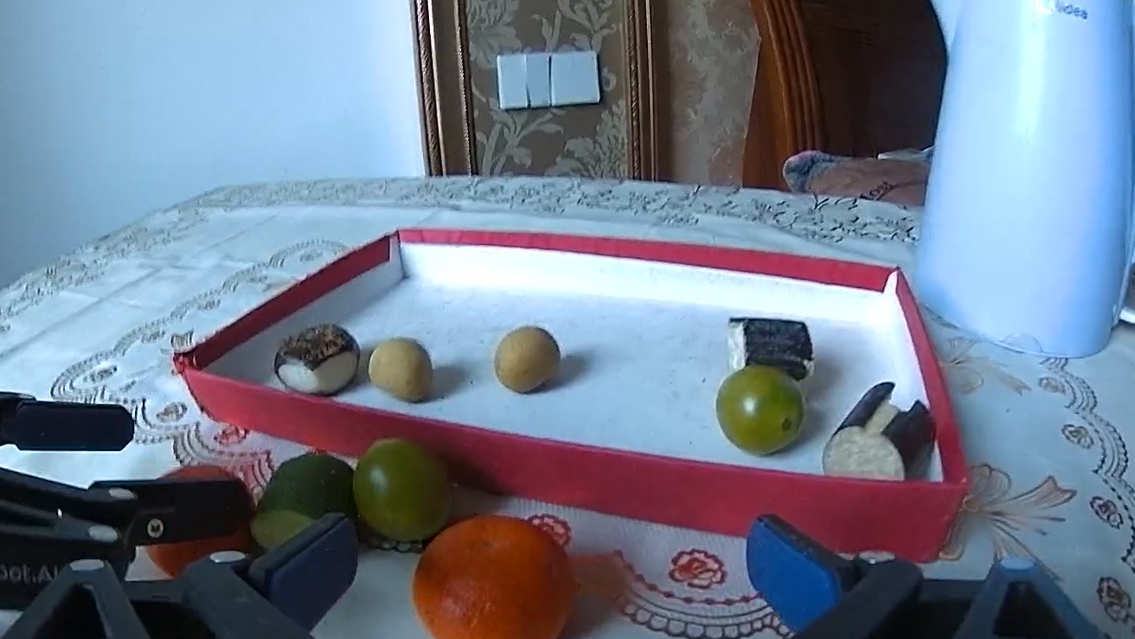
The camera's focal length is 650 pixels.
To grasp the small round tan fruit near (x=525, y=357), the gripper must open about 1.2 in.
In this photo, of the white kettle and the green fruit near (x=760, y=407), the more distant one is the white kettle.
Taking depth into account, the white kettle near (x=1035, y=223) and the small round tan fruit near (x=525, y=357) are 11.5 in apart.
